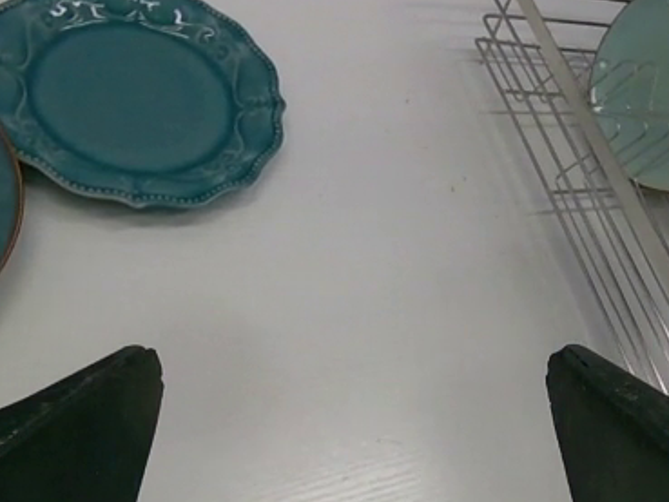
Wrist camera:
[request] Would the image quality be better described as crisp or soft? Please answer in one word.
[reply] Soft
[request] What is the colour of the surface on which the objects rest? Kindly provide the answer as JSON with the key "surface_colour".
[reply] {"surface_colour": "white"}
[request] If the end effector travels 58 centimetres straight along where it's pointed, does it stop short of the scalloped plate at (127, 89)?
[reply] No.
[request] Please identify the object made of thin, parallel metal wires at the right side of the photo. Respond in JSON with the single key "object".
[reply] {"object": "wire rack"}
